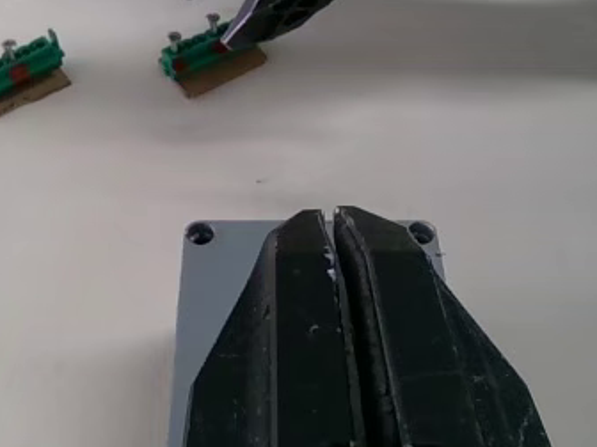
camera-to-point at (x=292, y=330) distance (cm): 6.7
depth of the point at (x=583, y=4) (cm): 35.0
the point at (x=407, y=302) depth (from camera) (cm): 7.1
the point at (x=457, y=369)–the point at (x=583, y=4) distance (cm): 33.6
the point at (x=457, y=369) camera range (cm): 6.5
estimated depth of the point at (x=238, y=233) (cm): 19.9
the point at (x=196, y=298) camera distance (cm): 18.6
